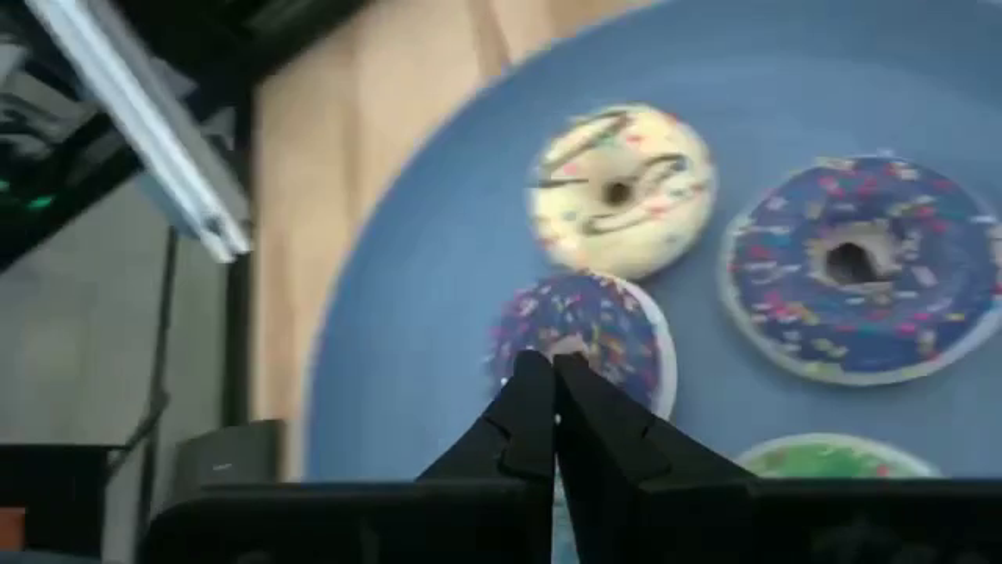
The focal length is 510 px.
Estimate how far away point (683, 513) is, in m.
0.046
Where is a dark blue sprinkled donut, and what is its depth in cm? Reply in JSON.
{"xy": [580, 312], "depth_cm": 12.0}
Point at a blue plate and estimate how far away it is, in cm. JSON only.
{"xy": [802, 79], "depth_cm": 12.3}
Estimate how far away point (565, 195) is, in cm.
13.2
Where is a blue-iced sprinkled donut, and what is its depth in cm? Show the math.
Pixel: (861, 276)
Edge pixels: (861, 159), (861, 384)
Size in pixels = 384 - 159 = 225 px
Real size: about 4.6 cm
Distance from the camera = focal length * real size / size in pixels = 510 * 4.6 / 225 = 10.4 cm
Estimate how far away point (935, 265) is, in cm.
9.4
